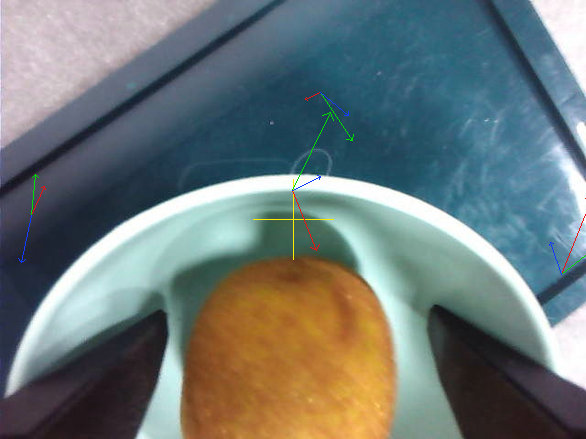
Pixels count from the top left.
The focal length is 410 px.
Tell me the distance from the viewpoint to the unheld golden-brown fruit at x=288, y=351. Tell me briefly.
Roughly 97 millimeters.
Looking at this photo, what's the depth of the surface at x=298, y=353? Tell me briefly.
97 millimeters.
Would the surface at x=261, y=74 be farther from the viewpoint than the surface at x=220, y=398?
Yes.
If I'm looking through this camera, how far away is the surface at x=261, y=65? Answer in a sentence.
The depth is 145 millimeters.
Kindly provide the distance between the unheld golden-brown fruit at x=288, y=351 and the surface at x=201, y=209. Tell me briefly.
Around 39 millimeters, point to point.
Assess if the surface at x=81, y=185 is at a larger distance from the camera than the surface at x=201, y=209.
Yes.
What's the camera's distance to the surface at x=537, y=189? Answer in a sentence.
The surface at x=537, y=189 sits about 157 millimeters away.
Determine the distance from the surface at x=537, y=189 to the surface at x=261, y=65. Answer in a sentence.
The distance is about 112 millimeters.
